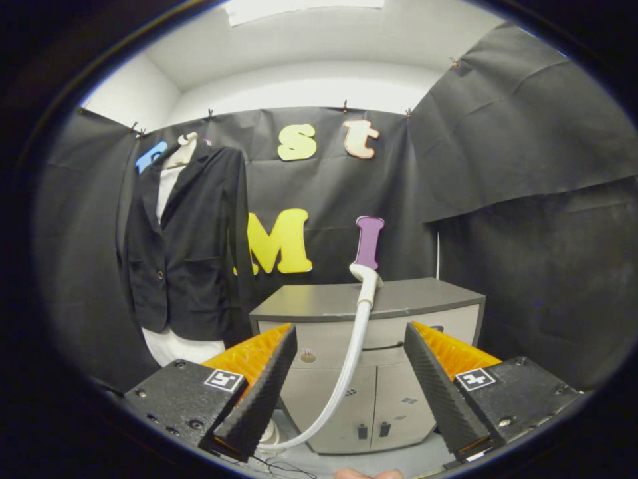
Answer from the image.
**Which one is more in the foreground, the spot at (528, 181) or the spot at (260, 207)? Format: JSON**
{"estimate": "spot at (528, 181)"}

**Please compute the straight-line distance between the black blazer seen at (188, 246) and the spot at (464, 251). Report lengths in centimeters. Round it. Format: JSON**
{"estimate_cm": 94}

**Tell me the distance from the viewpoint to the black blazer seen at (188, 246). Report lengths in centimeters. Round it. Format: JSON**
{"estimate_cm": 51}

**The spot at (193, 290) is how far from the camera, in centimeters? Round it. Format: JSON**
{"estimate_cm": 50}

